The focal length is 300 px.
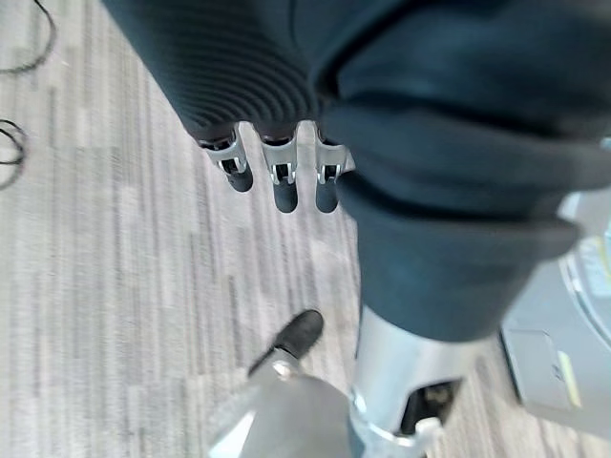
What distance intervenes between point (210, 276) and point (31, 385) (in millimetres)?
306

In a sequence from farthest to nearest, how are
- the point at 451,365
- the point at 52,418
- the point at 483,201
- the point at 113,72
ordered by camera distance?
the point at 113,72, the point at 52,418, the point at 451,365, the point at 483,201

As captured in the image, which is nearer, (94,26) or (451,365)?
(451,365)

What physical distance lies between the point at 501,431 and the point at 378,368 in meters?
0.713

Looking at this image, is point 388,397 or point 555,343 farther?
point 555,343

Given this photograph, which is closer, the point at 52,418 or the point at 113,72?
the point at 52,418

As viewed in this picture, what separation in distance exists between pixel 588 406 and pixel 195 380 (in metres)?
0.631

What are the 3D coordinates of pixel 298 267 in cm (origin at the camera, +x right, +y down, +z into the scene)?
(-2.8, 4.2, 59.4)

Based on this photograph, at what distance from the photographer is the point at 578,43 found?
0.036m

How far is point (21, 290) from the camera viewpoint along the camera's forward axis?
0.480 m

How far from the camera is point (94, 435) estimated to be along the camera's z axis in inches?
18.33

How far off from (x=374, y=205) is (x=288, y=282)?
1.752 ft

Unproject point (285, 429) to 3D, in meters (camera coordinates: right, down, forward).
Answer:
(-0.019, 0.128, 0.210)

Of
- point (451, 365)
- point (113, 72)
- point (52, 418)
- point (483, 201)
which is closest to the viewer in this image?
point (483, 201)

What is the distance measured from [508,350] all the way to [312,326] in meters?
0.391

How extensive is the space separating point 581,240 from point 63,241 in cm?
83.4

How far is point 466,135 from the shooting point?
0.044 m

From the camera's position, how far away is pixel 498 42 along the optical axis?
3.7 cm

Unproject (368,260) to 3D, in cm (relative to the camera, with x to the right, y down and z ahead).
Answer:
(1.3, 0.3, 6.8)

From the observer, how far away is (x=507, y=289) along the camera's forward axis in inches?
2.27

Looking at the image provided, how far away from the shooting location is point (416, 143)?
0.046 metres

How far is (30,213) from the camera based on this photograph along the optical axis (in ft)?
1.659

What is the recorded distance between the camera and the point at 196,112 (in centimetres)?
7.3
